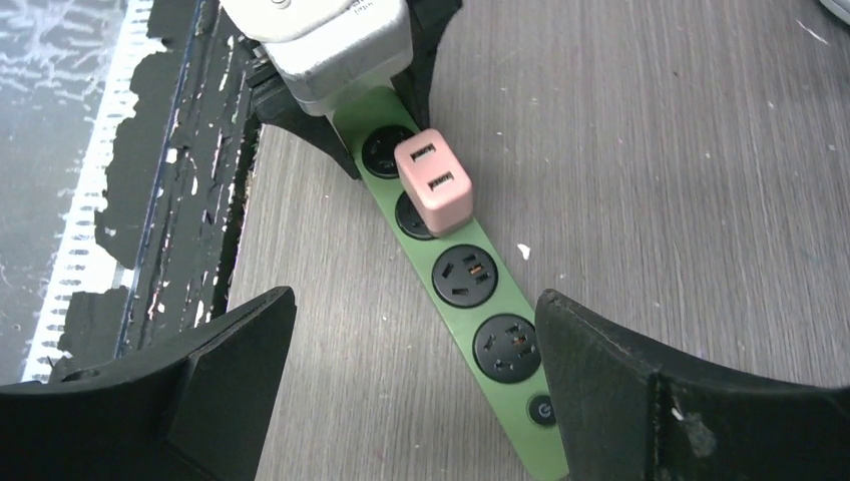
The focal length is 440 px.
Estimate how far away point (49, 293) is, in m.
0.30
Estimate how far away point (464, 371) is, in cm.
25.6
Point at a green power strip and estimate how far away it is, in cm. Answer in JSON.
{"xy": [376, 110], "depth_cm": 27.5}
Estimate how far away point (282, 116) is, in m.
0.20
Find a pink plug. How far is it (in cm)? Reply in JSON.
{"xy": [435, 179], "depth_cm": 20.8}
